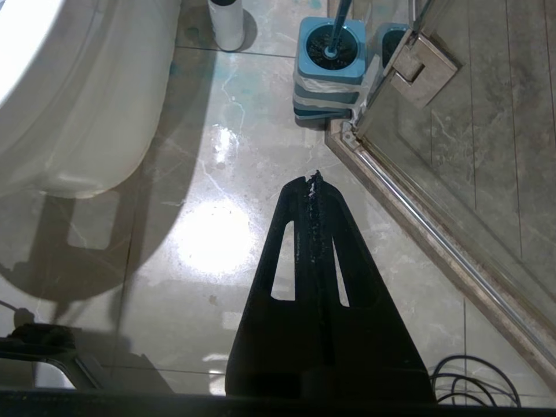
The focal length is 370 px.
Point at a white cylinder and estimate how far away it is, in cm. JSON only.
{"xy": [226, 26], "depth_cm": 65.6}
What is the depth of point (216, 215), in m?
0.643
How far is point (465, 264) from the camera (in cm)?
53.9
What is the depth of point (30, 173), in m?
0.307
